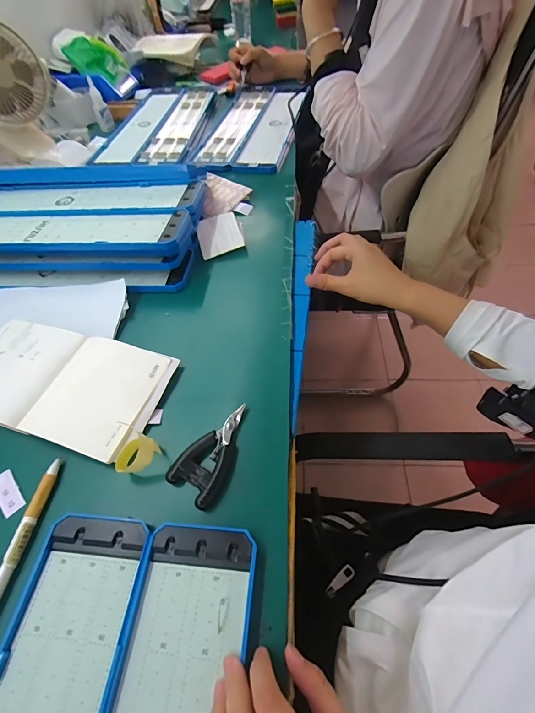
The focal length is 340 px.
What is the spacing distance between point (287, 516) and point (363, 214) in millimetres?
682

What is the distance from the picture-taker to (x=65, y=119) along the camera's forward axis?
85.0cm

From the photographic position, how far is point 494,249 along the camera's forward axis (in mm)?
773

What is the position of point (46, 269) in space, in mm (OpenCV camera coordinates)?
(-330, -129, 507)

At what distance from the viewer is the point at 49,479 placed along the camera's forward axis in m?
0.316

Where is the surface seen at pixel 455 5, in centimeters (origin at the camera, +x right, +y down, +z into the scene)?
(27.0, -50.4, 48.8)

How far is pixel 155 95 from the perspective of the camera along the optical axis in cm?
90.9

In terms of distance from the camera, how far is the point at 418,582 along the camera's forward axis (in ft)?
0.993

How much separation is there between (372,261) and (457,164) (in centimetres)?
43.2

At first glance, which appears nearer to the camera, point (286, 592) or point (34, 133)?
point (286, 592)

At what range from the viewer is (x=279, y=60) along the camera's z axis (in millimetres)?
939

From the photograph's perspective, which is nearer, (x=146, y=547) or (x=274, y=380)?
(x=146, y=547)

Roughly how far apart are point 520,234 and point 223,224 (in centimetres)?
183.5

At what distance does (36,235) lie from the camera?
492 millimetres

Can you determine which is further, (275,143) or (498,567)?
(275,143)

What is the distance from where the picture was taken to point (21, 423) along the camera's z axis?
0.344m

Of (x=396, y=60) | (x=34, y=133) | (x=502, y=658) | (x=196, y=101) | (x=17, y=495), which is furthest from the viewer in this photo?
(x=196, y=101)

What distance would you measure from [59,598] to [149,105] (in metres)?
1.049

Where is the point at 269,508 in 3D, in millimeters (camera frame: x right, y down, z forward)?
(2, 134, 299)

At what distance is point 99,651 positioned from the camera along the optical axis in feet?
0.792

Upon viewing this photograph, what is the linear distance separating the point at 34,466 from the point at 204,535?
19.1cm

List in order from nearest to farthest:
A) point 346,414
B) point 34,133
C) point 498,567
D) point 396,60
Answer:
1. point 498,567
2. point 396,60
3. point 34,133
4. point 346,414

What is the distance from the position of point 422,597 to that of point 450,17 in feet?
2.450
